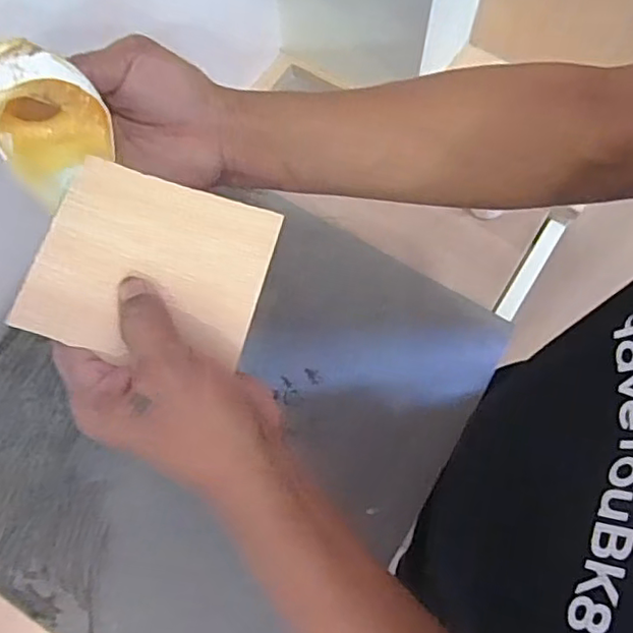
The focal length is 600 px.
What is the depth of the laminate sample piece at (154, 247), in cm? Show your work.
Edge pixels: (43, 238), (258, 303)
Real span ≈ 12.3 cm
Span in the image = √((258 − 43)² + (303 − 238)²) = 225 px
Depth = focal length × real span ÷ span in the image = 600 × 12.3 ÷ 225 = 32.8 cm
